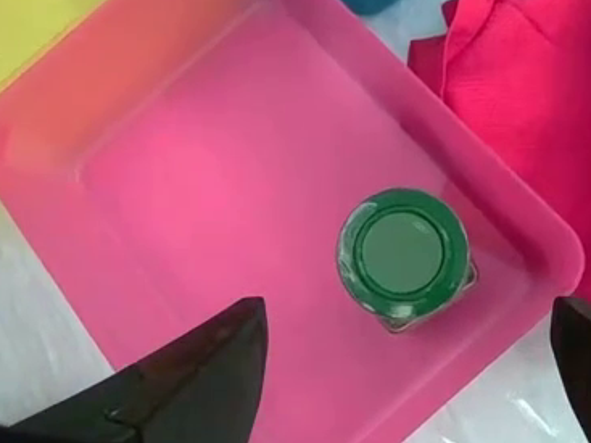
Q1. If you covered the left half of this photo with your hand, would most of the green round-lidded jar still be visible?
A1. Yes.

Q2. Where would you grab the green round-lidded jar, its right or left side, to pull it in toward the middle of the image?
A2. Left.

